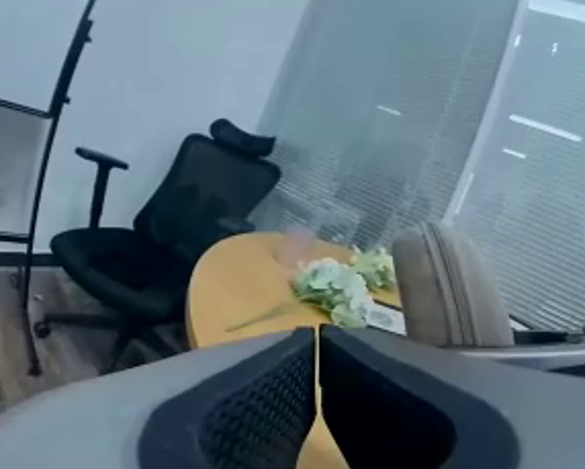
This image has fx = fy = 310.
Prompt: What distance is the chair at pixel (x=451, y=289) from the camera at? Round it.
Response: 0.15 m, roughly.

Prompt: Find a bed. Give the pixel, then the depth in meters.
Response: I can't spot any bed.

